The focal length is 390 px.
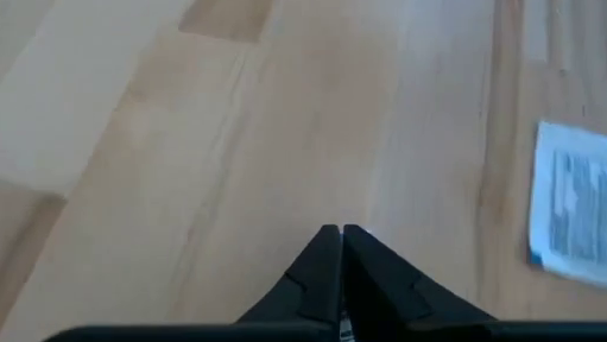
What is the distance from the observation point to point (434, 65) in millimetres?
131

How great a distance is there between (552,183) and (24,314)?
15.6 cm

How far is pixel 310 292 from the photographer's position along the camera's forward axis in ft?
0.218

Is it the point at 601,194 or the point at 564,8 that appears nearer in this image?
the point at 601,194

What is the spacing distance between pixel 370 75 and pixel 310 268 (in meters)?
0.078

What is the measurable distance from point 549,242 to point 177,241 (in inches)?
4.21

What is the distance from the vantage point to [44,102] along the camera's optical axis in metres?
0.131

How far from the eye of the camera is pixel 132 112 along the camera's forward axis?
12.9 centimetres

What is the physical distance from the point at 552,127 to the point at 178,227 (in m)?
0.121

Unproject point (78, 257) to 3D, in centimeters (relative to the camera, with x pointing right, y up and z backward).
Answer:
(-6.5, -2.5, -11.1)

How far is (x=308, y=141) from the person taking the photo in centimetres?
12.2

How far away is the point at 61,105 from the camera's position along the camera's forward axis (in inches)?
5.15

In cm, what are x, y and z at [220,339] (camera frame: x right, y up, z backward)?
(-0.7, -1.5, -3.5)

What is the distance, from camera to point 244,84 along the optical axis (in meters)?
0.131

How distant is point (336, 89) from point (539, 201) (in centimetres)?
7.1

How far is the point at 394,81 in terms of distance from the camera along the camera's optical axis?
0.129 metres

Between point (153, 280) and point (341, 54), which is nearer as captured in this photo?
point (153, 280)

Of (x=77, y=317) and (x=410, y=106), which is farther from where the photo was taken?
(x=410, y=106)

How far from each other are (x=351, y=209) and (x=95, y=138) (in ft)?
0.280

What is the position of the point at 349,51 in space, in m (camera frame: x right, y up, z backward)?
(0.016, 0.042, -0.134)

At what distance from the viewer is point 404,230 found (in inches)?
4.34
